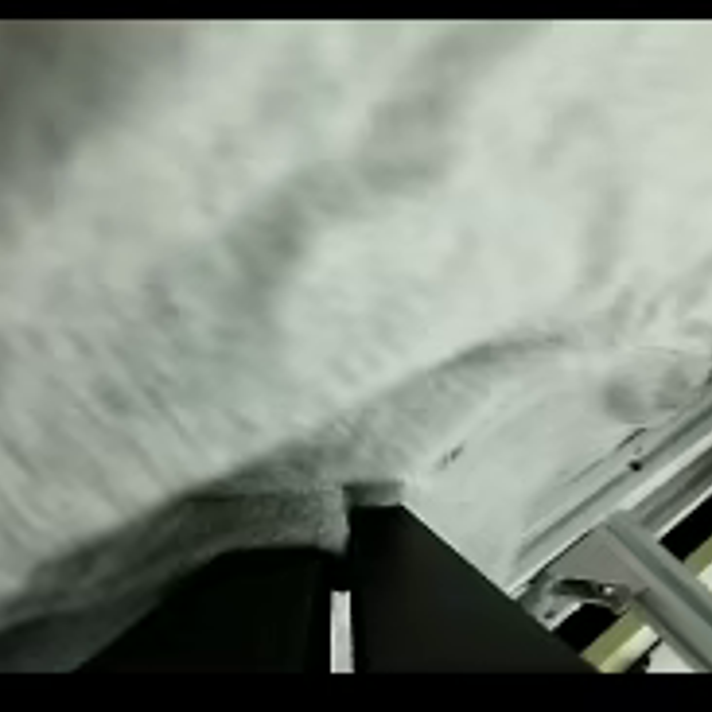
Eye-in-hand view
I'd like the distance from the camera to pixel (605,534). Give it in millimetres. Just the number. 376
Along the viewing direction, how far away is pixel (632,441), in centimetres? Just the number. 41.1
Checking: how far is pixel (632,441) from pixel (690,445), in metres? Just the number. 0.030
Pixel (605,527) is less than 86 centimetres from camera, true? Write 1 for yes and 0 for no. 1
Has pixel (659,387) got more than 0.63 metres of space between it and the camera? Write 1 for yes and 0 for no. 0
